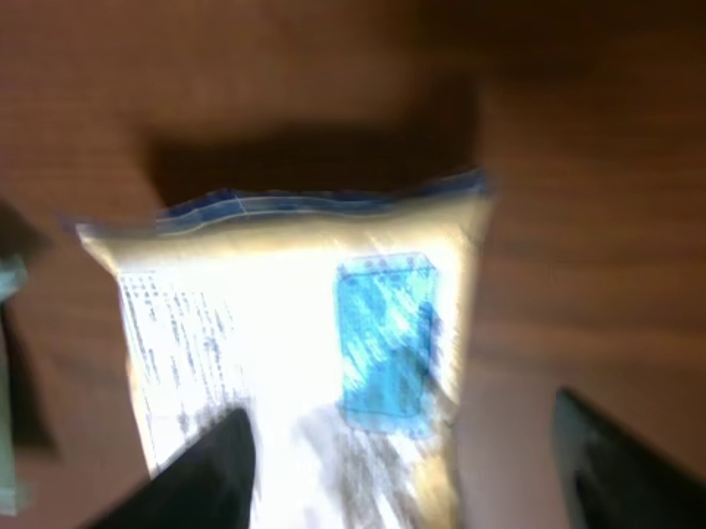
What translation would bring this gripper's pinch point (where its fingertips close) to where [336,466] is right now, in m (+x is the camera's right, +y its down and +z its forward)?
(-0.012, 0.038, 0.078)

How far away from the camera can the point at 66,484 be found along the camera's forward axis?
0.228 meters

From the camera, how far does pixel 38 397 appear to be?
220 millimetres

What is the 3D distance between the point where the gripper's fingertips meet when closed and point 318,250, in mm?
73

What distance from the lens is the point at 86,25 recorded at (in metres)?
0.186

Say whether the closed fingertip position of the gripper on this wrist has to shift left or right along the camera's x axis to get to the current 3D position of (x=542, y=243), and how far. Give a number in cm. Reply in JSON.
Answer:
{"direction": "right", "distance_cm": 6.7}

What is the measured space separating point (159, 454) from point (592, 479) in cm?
14.8

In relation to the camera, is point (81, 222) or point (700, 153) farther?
point (81, 222)

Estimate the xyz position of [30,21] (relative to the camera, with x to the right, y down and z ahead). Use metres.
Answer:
(-0.122, -0.093, 0.188)

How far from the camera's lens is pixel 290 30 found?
177 mm

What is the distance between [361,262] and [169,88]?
10.4cm

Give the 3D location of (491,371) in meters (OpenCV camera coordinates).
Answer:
(0.057, 0.044, 0.193)

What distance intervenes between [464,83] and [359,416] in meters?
0.126

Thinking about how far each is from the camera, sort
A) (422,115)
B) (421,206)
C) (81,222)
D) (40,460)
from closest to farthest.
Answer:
(421,206)
(422,115)
(81,222)
(40,460)

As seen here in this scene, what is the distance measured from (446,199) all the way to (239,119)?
8.6 centimetres

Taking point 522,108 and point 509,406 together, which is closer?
point 522,108

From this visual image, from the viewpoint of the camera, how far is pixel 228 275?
15.2 cm

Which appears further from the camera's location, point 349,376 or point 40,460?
point 40,460

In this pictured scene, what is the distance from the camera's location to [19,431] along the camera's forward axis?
22.5 cm

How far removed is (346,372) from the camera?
162 mm

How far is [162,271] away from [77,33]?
110 mm

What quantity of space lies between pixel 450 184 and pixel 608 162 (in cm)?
5.9

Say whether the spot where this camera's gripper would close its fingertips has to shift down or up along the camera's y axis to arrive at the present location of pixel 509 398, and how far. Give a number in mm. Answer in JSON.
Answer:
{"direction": "down", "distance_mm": 22}

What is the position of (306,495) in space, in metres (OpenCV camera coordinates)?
(-0.017, 0.085, 0.176)

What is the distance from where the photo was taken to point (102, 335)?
210 millimetres

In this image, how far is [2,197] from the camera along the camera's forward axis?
20.4 cm

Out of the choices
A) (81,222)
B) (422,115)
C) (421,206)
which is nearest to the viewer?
(421,206)
